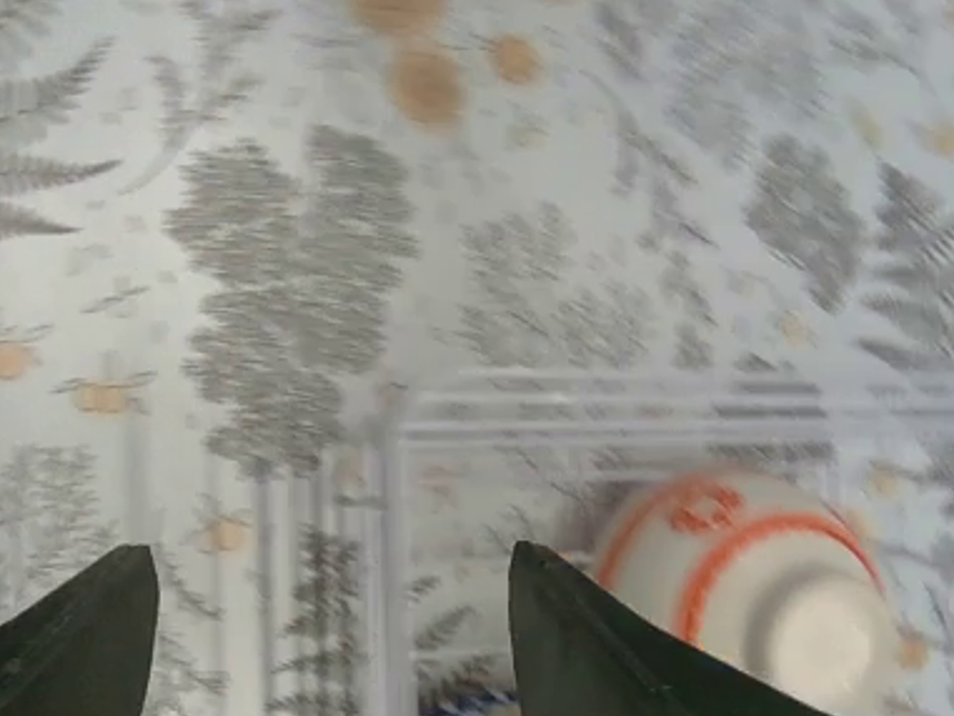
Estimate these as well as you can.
Question: Is the orange-and-white bowl at (729, 557) positioned less than 6in from the arm's fingertips?
a) No b) Yes
Answer: a)

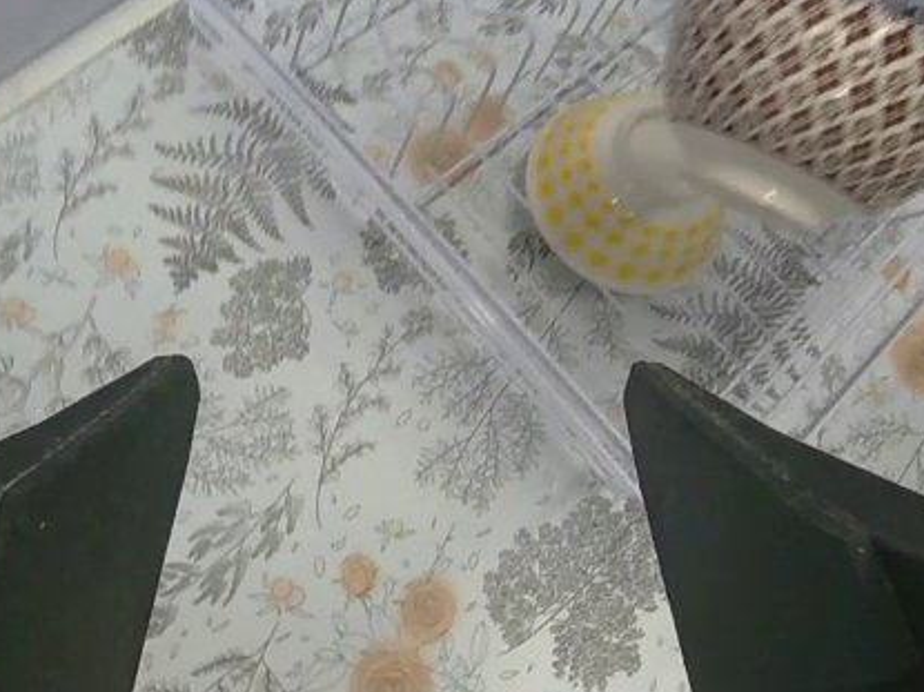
Question: Is the brown lattice-patterned bowl at (793, 65) positioned less than 10in from the arm's fingertips?
a) Yes b) No
Answer: a)

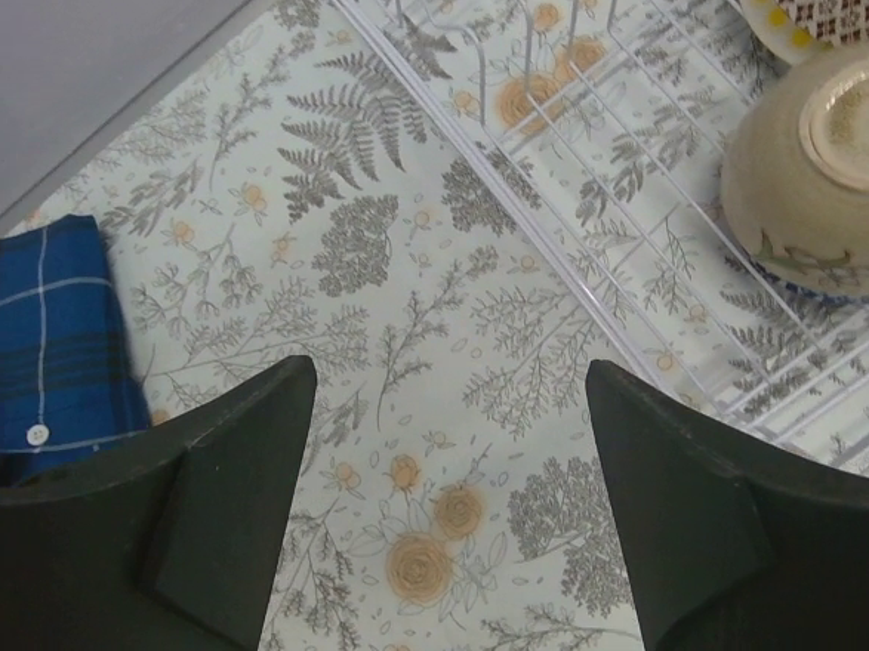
Question: Is the beige bowl at (832, 163) positioned less than 18in from the arm's fingertips?
a) No b) Yes
Answer: b)

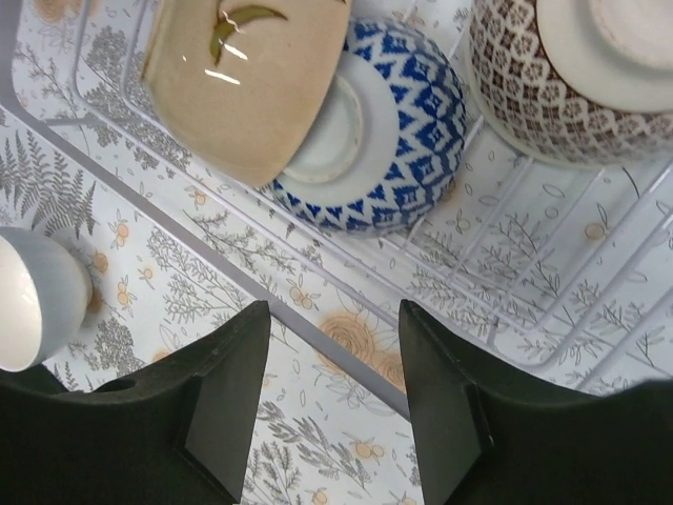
Question: Is the blue bowl at (393, 99) positioned less than 2.2in from the arm's fingertips?
a) No b) Yes
Answer: a)

